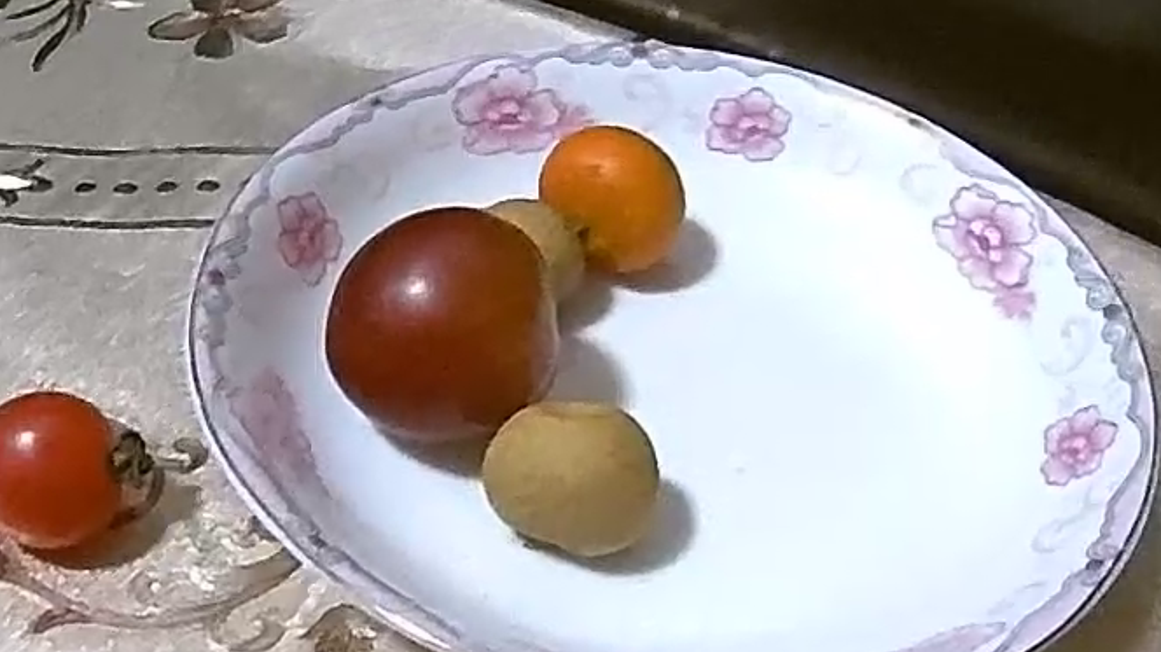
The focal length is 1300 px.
If fog creeps into the image from the bottom edge, which of the small orange fruit at <607, 179> or the small red tomato at <53, 471> is swallowed first?
=> The small red tomato
If the camera were centred on the small orange fruit at <607, 179> and should pan to centre the small red tomato at <53, 471>, which pan direction would be an error, left or right?
=> Right
Supposing the image were spun a quarter turn four times, would the small red tomato at <53, 471> lie to the left or right of the small orange fruit at <607, 179>?
=> Left
